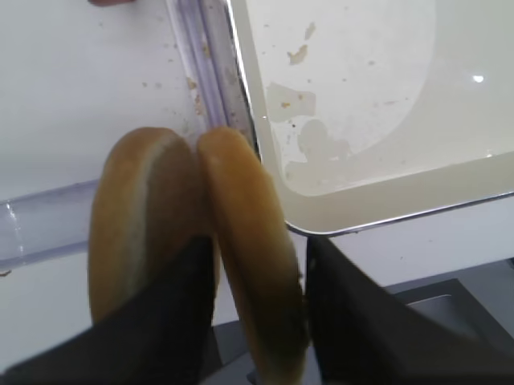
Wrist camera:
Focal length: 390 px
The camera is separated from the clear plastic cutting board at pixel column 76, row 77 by 17.1 cm.
